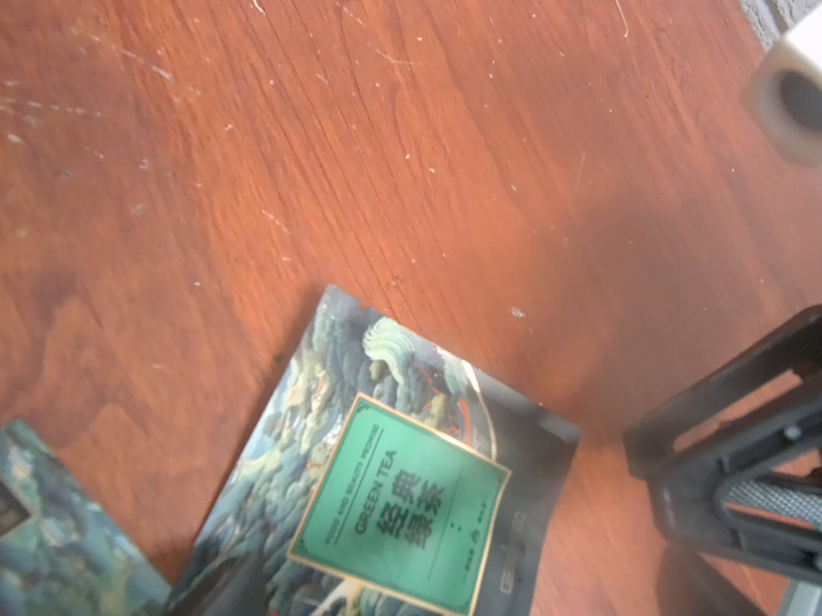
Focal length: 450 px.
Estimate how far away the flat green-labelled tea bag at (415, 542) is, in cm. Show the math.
Real size ≈ 9.2 cm
Edges: (240, 454), (531, 601)
Size in the image = √((531 − 240)² + (601 − 454)²) = 326 px
Depth = focal length × real size / size in the image = 450 × 9.2 / 326 = 12.7 cm
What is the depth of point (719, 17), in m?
0.389
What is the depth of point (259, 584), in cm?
8.9
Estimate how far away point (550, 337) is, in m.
0.172
